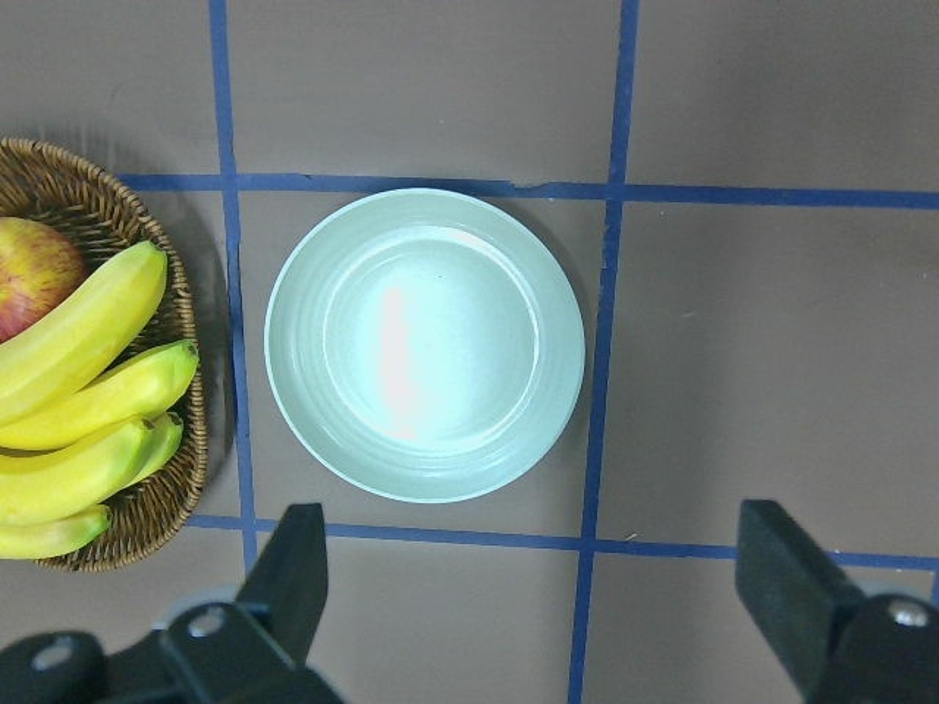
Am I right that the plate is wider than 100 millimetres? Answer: yes
